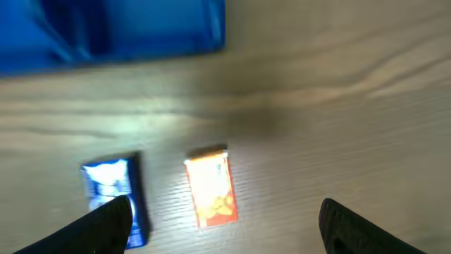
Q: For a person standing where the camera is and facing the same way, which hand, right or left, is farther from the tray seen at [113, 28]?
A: right
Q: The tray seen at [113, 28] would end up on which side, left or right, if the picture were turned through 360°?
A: left
